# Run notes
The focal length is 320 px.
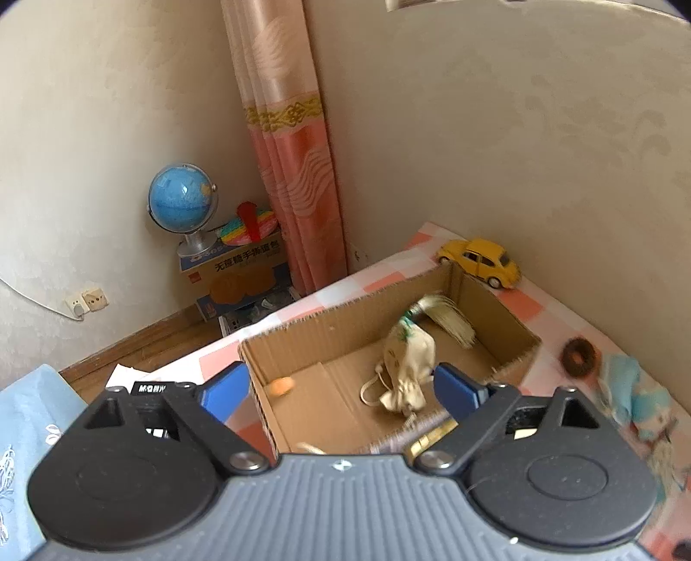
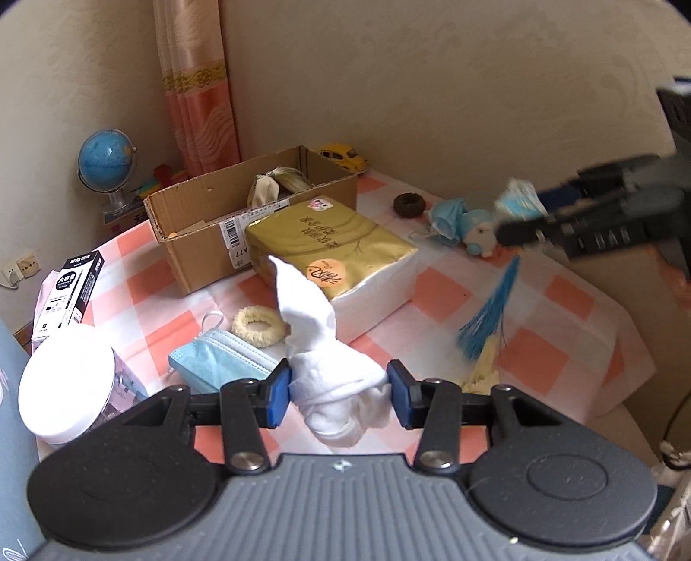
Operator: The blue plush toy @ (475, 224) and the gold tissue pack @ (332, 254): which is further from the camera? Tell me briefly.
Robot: The blue plush toy is more distant.
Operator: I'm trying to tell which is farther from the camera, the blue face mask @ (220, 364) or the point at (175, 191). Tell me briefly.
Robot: The more distant is the point at (175, 191).
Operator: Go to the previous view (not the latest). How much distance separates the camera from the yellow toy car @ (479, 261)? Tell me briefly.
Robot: The yellow toy car @ (479, 261) sits about 37.9 cm away.
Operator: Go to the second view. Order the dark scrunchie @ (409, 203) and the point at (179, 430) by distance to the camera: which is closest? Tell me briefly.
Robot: Going with the point at (179, 430).
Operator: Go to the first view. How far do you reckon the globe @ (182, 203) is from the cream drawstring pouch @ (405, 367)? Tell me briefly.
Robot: Best guess: 79.7 cm.
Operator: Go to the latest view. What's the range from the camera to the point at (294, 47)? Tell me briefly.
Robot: 49.4 cm from the camera.
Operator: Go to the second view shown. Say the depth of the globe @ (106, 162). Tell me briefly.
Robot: The depth is 74.0 cm.
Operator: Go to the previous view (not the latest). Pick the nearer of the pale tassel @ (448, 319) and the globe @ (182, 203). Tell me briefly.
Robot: The pale tassel is in front.
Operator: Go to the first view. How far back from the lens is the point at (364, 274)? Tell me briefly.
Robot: That's 43.3 cm.
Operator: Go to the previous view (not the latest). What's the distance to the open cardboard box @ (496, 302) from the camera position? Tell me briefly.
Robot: 27.2 cm from the camera.
